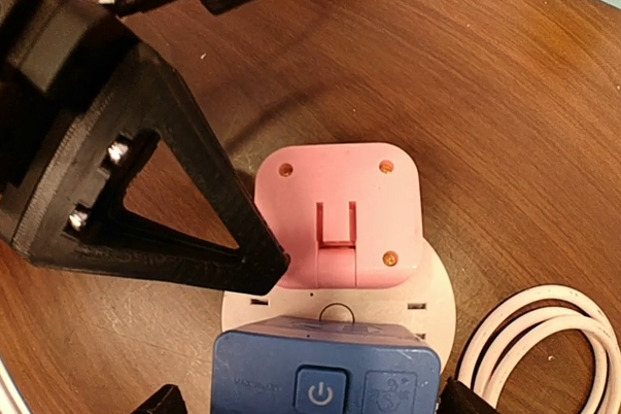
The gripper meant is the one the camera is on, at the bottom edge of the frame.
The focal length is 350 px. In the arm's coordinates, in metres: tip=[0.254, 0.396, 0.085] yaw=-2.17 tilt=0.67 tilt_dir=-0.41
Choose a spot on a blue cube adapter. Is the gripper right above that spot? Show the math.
Blue cube adapter: at (324, 393)
Where the gripper would land: (312, 408)
Offset right in the image ≈ 0.006 m
Offset up in the image ≈ 0.009 m
Image right, in the arm's axes = (cos(yaw), sin(yaw)) = (cos(-2.17), sin(-2.17)) = (-0.564, -0.826)
Image up, in the arm's axes = (-sin(yaw), cos(yaw)) = (0.826, -0.564)
Move = offset right × image right + offset up × image up = 0.006 × (-0.564, -0.826) + 0.009 × (0.826, -0.564) = (0.004, -0.010) m
New position = tip + move = (0.254, 0.396) + (0.004, -0.010) = (0.258, 0.386) m
Length of the move = √(0.004² + (-0.010)²) = 0.011 m
Lined up (within 0.02 m)? 0.011 < 0.02, so yes
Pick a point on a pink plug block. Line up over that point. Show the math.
Pink plug block: at (339, 211)
Where the gripper would land: (312, 408)
Offset right in the image ≈ 0.008 m
Offset up in the image ≈ 0.066 m
Image right, in the arm's axes = (cos(yaw), sin(yaw)) = (cos(-2.17), sin(-2.17)) = (-0.564, -0.826)
Image up, in the arm's axes = (-sin(yaw), cos(yaw)) = (0.826, -0.564)
Move = offset right × image right + offset up × image up = 0.008 × (-0.564, -0.826) + 0.066 × (0.826, -0.564) = (0.050, -0.044) m
New position = tip + move = (0.254, 0.396) + (0.050, -0.044) = (0.304, 0.352) m
Length of the move = √(0.050² + (-0.044)²) = 0.067 m
Lined up before moving (within 0.02 m)? 0.067 ≥ 0.02, so no
